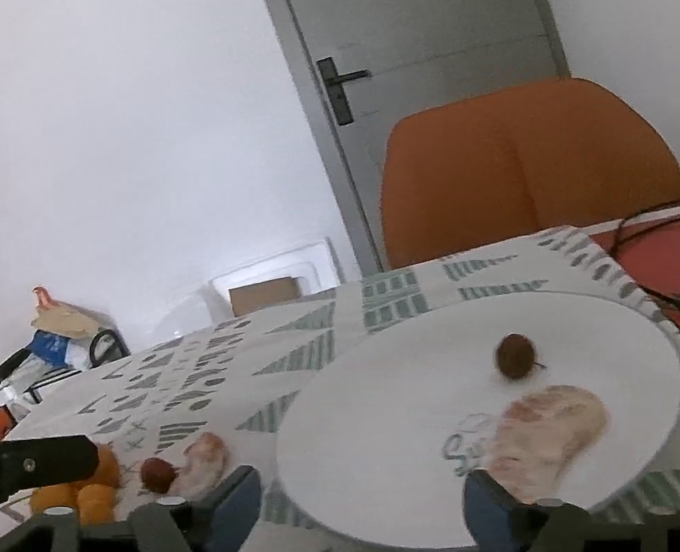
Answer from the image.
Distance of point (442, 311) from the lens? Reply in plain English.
From the lens, point (442, 311) is about 0.34 m away.
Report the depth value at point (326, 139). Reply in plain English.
Point (326, 139) sits 1.69 m from the camera.
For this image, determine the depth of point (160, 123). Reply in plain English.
Point (160, 123) is at a depth of 1.72 m.
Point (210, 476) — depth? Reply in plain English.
From the viewpoint of this photo, point (210, 476) is 0.30 m away.
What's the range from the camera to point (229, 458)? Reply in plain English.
In camera coordinates, point (229, 458) has a depth of 0.32 m.
